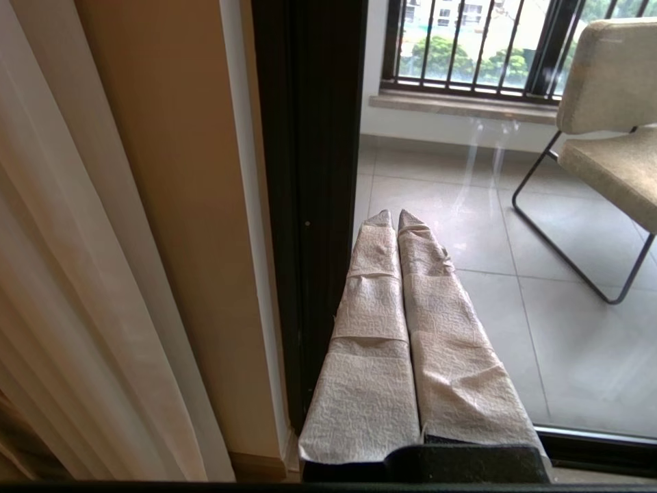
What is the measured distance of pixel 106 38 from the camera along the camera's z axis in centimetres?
41.0

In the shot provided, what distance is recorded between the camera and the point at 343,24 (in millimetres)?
466

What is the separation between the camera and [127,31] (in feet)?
1.319

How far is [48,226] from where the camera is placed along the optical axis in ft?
1.410

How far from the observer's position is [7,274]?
0.430m

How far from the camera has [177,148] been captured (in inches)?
18.52

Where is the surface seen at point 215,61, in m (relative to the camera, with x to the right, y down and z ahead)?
(-0.100, -0.166, 0.406)

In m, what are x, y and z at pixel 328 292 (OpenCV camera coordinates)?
(0.002, 0.076, 0.730)

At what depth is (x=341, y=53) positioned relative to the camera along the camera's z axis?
48.5 centimetres

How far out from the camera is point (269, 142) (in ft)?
1.713

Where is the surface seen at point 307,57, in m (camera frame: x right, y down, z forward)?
(-0.022, -0.206, 0.489)

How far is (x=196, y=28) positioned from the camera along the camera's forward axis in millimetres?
391
